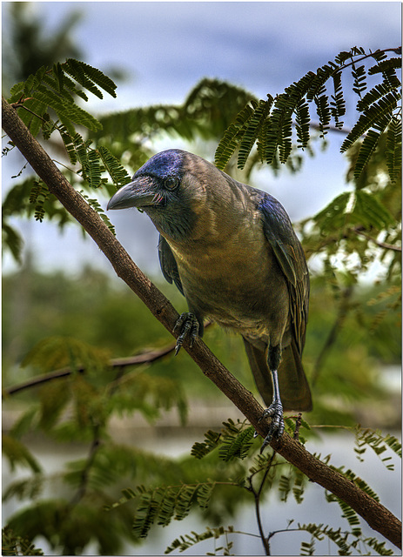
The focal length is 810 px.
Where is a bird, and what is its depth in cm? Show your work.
Pixel: (230, 269)
Endpoints: (162, 151), (311, 407)
Size in the image = √((311 - 162)² + (407 - 151)²) = 296 px
Actual size ≈ 24.0 cm
Depth = focal length × actual size / size in the image = 810 × 24.0 / 296 = 65.7 cm
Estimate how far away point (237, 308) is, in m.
0.676
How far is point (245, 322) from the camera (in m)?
0.693
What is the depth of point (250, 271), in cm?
65.6
